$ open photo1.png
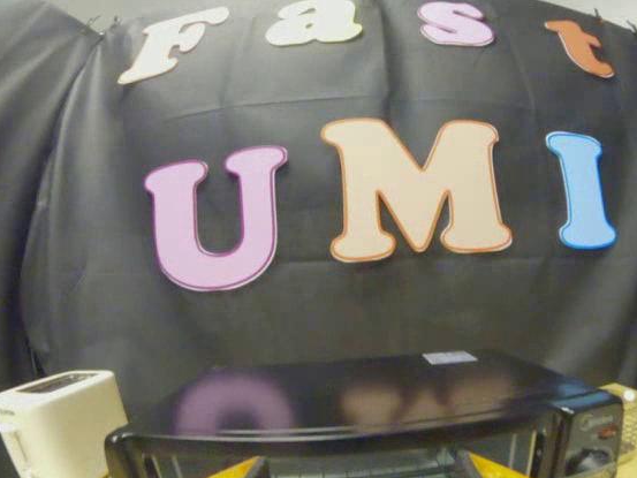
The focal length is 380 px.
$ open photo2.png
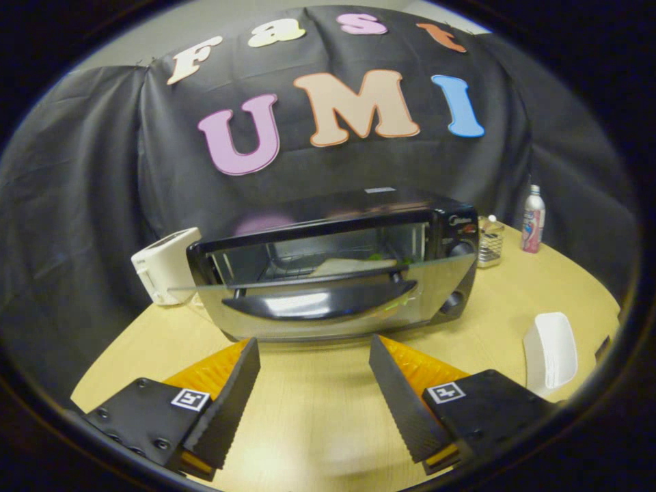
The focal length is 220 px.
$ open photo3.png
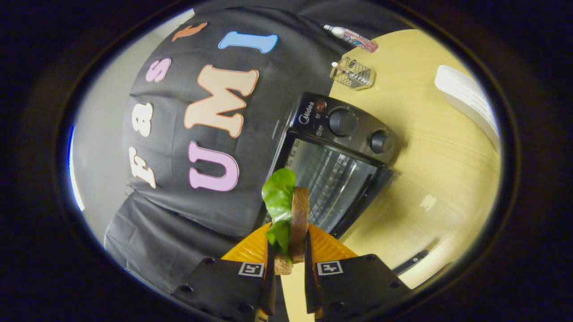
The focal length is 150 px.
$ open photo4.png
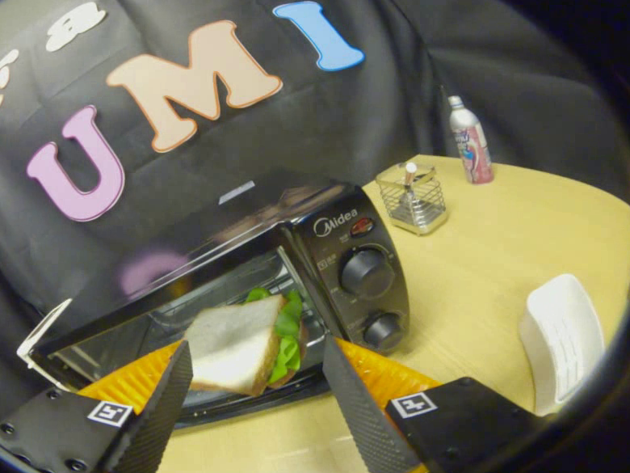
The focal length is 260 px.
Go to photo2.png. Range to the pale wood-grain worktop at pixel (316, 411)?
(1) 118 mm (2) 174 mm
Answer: 2
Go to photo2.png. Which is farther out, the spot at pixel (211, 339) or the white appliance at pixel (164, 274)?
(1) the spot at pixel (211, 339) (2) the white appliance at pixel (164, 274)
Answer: 2
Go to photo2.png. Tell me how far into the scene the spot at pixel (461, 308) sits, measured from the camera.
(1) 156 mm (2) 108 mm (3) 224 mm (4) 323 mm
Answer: 3
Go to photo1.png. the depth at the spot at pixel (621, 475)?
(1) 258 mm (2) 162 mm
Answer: 1
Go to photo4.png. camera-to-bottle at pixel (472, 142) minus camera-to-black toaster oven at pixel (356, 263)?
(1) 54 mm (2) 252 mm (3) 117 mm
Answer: 2
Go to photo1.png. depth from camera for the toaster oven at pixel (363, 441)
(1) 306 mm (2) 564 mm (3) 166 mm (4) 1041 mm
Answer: 3
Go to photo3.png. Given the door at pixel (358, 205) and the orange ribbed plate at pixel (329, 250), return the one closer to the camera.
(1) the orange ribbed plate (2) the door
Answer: 1
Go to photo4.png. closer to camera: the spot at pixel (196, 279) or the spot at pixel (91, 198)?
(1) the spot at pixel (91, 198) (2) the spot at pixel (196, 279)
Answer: 2
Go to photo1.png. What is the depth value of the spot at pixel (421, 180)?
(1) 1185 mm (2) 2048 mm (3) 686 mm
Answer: 3
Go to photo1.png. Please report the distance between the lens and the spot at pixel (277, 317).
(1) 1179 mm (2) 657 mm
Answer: 2
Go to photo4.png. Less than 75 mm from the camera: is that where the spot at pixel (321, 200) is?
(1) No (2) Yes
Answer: 1
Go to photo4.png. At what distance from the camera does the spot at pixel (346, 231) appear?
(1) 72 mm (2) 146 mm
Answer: 2
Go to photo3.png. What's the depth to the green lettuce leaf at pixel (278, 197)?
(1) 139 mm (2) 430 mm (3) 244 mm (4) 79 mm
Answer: 1
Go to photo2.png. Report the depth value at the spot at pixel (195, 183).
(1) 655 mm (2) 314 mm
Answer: 1
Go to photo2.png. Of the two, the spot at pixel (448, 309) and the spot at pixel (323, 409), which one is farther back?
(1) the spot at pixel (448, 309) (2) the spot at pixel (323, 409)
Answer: 1
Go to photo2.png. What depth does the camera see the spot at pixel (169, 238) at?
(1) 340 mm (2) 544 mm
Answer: 2
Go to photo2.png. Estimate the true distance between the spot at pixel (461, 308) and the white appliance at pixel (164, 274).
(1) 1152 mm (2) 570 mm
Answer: 2
